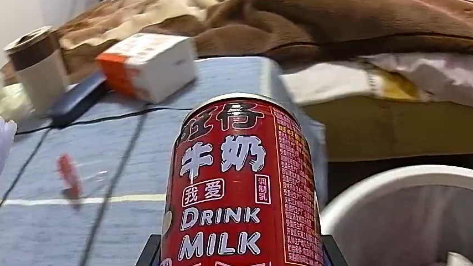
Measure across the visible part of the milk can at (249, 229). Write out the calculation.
Physical size ~ 4.5 cm
Endpoints: (162, 227), (320, 232)
Apparent size = sqrt((320 - 162)**2 + (232 - 227)**2) = 158 px
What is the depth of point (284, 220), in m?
0.09
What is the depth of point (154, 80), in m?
0.44
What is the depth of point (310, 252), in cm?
9.0
